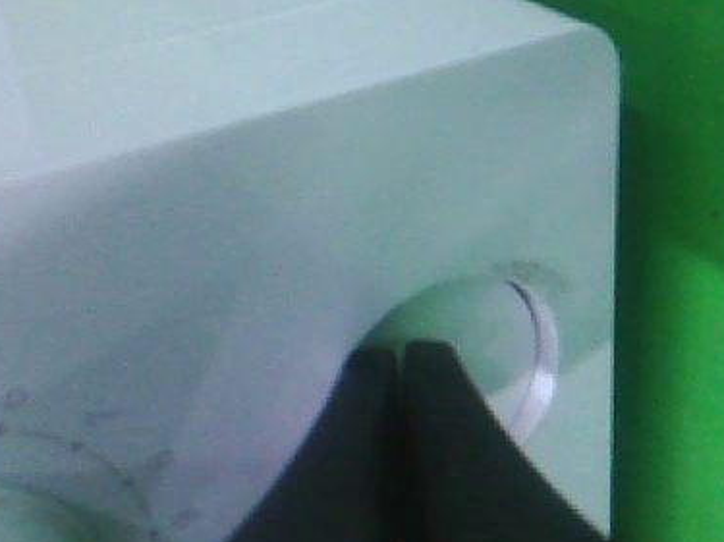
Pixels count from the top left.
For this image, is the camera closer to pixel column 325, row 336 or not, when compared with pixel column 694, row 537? Yep.
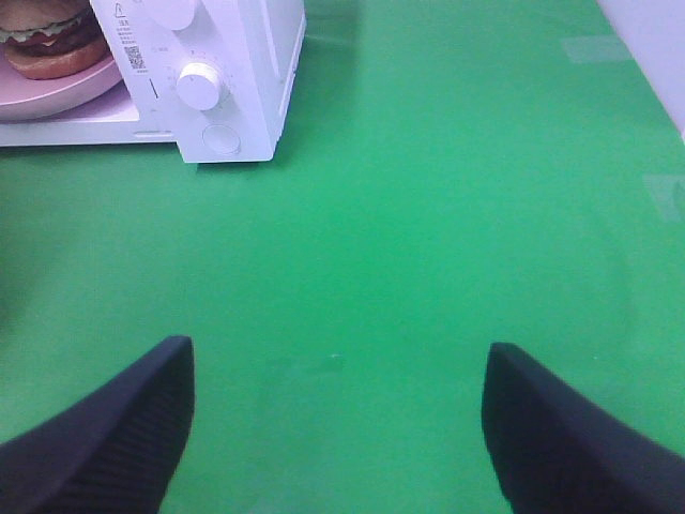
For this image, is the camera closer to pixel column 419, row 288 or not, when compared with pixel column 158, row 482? Nope.
